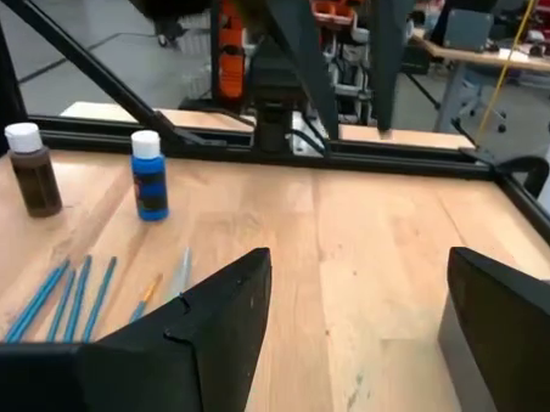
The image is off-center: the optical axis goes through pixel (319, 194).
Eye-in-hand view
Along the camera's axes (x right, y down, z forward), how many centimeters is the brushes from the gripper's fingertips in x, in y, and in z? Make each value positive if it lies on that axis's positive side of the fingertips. (-23.5, 6.8, 23.0)
